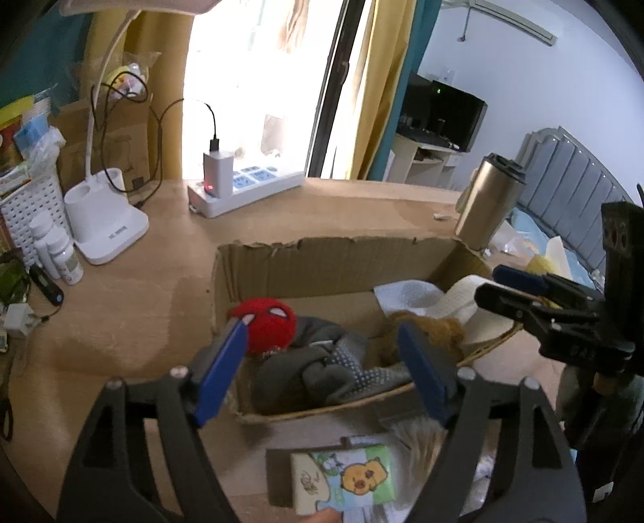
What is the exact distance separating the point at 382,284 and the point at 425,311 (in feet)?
0.18

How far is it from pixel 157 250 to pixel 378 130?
38.43 inches

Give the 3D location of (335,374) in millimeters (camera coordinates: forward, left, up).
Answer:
(131, -9, -66)

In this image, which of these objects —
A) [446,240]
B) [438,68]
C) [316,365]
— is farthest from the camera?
[438,68]

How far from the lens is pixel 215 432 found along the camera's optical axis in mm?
133

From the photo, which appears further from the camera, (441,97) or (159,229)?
(441,97)

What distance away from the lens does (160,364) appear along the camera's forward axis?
6.22 inches

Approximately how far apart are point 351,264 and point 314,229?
0.399 ft

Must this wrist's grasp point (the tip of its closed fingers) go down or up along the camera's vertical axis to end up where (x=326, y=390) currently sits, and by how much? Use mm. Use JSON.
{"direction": "down", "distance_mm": 39}

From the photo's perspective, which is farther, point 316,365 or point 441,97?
point 441,97

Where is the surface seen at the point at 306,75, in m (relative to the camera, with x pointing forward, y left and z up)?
(1.196, 0.080, 1.129)

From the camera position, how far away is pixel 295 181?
408 millimetres

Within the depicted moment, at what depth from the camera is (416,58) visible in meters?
1.10

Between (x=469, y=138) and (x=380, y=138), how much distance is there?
1.00 meters

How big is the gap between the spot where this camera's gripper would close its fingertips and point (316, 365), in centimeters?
3.4

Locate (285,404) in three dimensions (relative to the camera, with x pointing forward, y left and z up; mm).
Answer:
(145, 23, -97)

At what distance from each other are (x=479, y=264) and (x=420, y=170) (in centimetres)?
139.4

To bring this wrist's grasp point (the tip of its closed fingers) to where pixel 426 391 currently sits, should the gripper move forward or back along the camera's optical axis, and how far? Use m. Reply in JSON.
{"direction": "back", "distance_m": 0.054}

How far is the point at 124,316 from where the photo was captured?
176 millimetres

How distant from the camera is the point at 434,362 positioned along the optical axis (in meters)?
0.08

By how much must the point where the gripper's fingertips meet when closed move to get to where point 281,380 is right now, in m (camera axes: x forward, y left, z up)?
(0.017, 0.025, -0.044)

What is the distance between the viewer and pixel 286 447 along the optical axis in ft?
0.45

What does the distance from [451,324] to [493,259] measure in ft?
0.92

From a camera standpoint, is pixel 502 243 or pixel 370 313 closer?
pixel 370 313

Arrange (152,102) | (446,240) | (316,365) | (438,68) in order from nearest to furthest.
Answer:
1. (316,365)
2. (446,240)
3. (152,102)
4. (438,68)

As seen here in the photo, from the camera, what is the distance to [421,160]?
1244 millimetres

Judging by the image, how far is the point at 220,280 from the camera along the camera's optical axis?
0.17 metres
